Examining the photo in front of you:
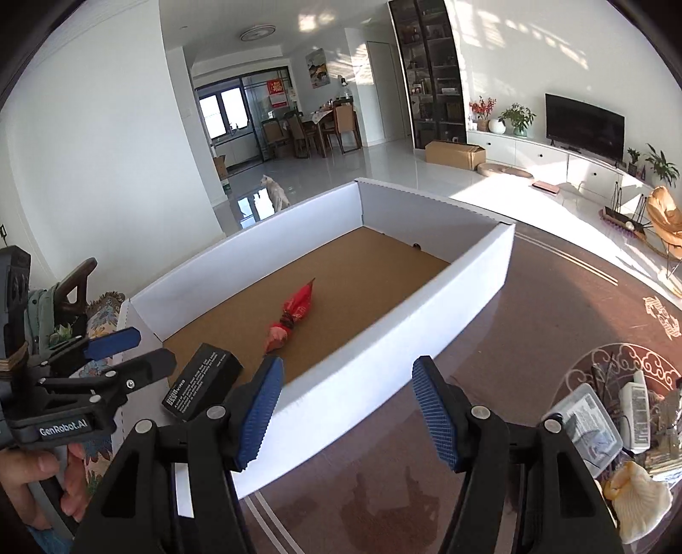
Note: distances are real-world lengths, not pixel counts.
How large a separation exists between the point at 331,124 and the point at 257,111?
187.2 cm

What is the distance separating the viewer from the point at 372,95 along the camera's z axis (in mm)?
3406

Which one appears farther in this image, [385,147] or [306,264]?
[385,147]

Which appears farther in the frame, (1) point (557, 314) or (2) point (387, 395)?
(1) point (557, 314)

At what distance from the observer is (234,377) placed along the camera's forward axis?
268mm

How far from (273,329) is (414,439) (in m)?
0.190

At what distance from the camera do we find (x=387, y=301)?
335 mm

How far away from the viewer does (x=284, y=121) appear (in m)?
4.090

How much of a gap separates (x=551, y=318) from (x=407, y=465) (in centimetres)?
25.2

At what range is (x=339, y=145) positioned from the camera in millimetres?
3780

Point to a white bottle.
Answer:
[637,409]

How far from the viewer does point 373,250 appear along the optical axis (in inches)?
16.78

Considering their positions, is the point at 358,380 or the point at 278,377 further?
the point at 358,380

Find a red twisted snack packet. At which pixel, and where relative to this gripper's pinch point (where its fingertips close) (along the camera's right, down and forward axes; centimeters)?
(292,318), offset (-6.6, -0.6, 18.8)

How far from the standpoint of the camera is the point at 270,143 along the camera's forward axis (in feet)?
13.976

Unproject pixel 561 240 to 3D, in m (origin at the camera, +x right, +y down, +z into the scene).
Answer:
(0.422, -0.104, 0.376)

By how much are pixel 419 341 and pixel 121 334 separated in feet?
0.811

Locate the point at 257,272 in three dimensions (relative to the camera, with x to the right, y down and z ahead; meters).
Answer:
(-0.143, -0.035, 0.411)

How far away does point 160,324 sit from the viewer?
337 mm

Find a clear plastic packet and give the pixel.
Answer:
(592,421)
